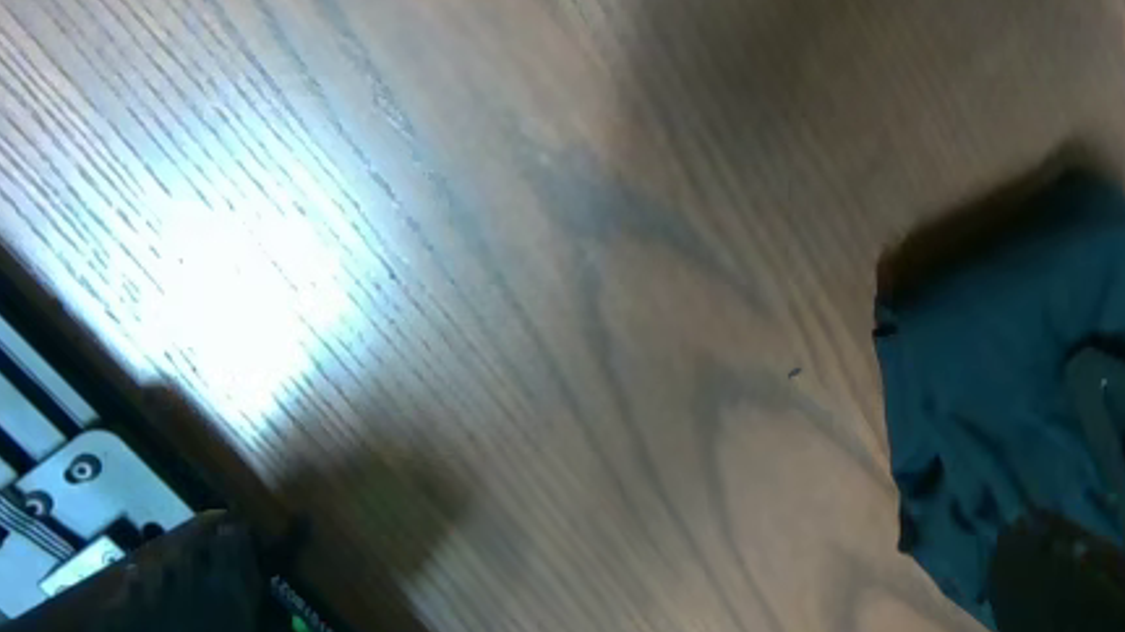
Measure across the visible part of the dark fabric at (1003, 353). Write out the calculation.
Actual size ≈ 10.8 cm
Edge pixels: (946, 269), (1109, 508)
Apparent size = sqrt((1109 - 946)^2 + (508 - 269)^2) = 289 px
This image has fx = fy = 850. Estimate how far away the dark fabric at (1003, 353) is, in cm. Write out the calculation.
Depth = focal length * actual size / apparent size = 850 * 10.8 / 289 = 31.8 cm
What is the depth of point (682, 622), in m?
0.36
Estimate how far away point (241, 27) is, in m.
0.29
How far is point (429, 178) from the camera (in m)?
0.31
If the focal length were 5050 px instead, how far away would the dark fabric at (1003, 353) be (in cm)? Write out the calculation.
Depth = focal length * actual size / apparent size = 5050 * 10.8 / 289 = 188.7 cm
